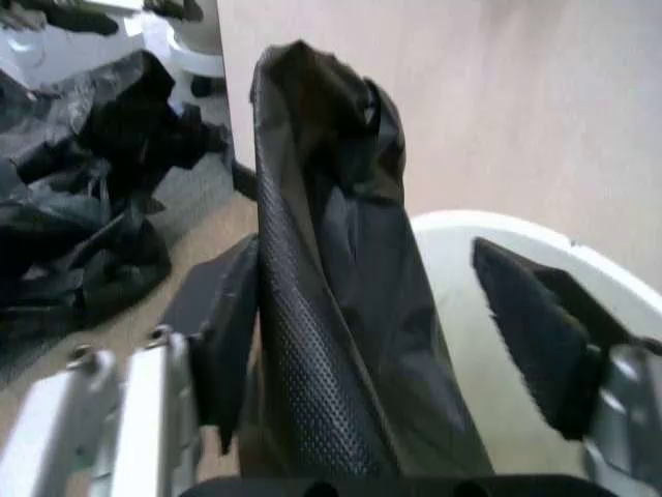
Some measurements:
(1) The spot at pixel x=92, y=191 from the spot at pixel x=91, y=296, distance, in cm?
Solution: About 14.2 cm
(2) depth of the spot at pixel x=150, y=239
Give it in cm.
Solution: About 55.3 cm
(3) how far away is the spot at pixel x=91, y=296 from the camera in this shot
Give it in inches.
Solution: About 19.4 in
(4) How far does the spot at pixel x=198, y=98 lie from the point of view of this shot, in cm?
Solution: About 97.3 cm
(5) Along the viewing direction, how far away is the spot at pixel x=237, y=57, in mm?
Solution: About 583 mm
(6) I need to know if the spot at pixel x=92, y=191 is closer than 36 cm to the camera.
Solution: No
